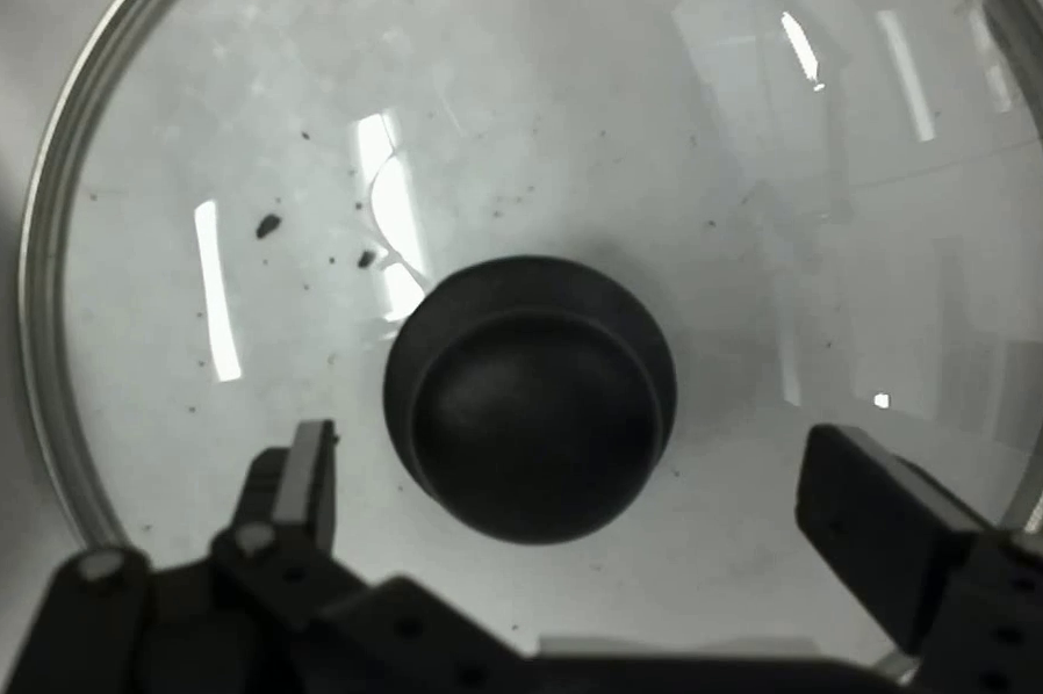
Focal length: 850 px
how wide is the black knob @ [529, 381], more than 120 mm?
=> no
